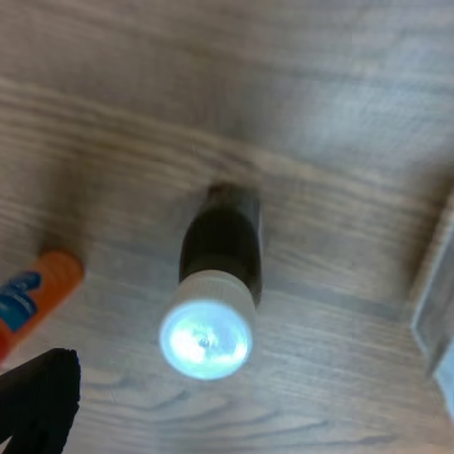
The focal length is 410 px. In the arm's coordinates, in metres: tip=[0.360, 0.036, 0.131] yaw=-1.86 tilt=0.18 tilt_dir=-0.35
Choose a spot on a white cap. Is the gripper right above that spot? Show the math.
White cap: at (204, 332)
Spot straight below the gripper: (269, 220)
Gap right in the picture ≈ -0.019 m
Gap up in the picture ≈ -0.005 m
Picture right, in the arm's axes = (cos(yaw), sin(yaw)) = (cos(-1.86), sin(-1.86)) = (-0.285, -0.958)
Picture up, in the arm's axes = (-sin(yaw), cos(yaw)) = (0.958, -0.285)
Move = gap right × picture right + gap up × picture up = -0.019 × (-0.285, -0.958) + (-0.005) × (0.958, -0.285) = (0.001, 0.020) m
Target = tip + move = (0.360, 0.036) + (0.001, 0.020) = (0.361, 0.056) m
Length of the move = √(0.001² + 0.020²) = 0.02002 m
Lined up (within 0.02 m)? 0.02002 ≥ 0.02, so no
